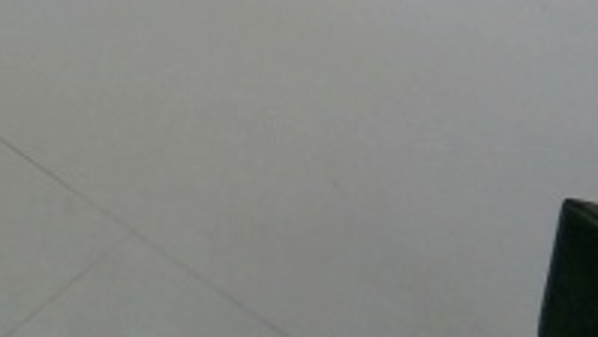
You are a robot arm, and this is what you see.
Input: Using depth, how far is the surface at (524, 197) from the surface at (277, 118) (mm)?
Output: ~86 millimetres.
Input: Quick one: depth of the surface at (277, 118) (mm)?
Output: ~241 millimetres.
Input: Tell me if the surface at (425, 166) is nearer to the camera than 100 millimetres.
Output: Nope.
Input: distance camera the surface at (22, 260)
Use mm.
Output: ~183 millimetres.
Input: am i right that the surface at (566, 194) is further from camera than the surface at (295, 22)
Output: Nope.
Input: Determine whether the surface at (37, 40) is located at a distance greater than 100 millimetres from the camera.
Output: Yep.
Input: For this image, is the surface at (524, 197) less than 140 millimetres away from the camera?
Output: Nope.
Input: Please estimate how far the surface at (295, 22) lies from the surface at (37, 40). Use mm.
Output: ~111 millimetres.
